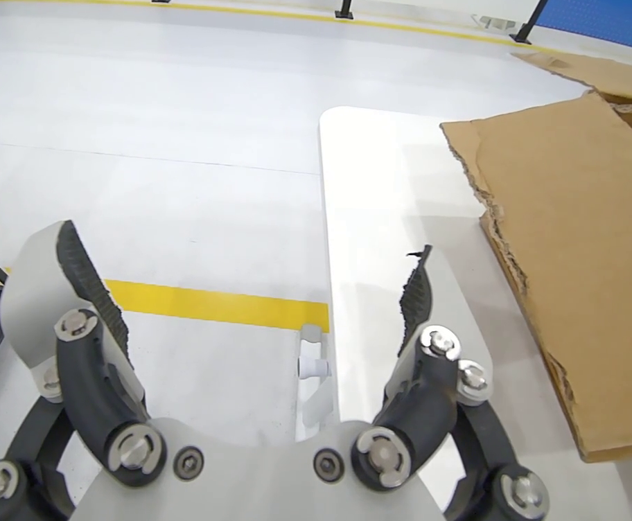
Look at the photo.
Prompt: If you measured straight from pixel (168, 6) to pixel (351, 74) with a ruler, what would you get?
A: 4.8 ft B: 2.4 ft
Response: A

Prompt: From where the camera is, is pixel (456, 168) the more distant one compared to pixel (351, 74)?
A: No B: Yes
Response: A

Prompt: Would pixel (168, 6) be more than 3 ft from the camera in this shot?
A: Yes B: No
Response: A

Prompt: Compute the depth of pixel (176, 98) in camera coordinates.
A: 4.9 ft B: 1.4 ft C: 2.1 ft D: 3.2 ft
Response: A

